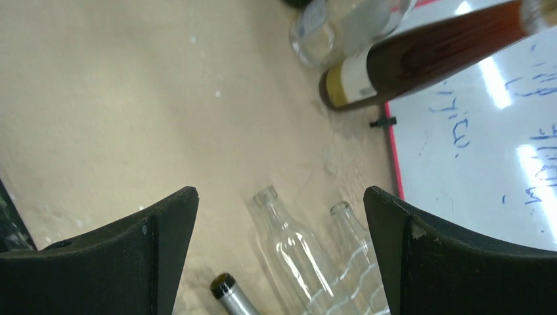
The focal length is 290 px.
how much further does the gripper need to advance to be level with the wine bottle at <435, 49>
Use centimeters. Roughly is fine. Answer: ~18 centimeters.
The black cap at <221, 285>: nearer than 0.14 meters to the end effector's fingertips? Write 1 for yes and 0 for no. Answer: 0
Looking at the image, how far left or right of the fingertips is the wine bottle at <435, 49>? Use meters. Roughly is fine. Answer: Right: 0.15 meters.
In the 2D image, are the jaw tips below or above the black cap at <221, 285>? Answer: Above.
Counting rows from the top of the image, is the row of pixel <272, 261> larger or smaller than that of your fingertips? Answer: Larger.
